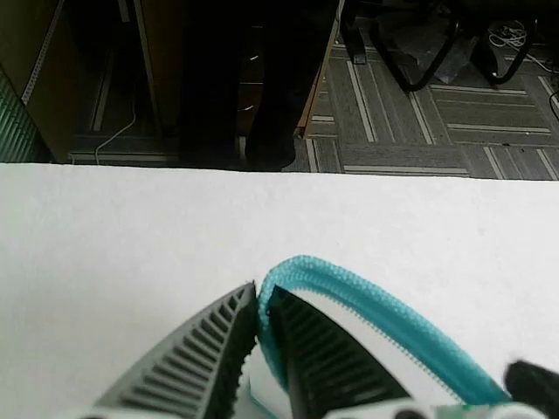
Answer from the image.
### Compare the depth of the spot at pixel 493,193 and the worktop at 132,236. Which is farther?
The spot at pixel 493,193.

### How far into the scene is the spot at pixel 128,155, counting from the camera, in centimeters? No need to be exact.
130 centimeters.

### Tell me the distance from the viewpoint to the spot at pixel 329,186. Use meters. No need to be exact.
0.36 meters.

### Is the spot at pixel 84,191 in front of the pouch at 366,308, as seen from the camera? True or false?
False.

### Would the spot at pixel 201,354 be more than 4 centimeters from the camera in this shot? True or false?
True.

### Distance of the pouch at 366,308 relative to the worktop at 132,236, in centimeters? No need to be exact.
23 centimeters.

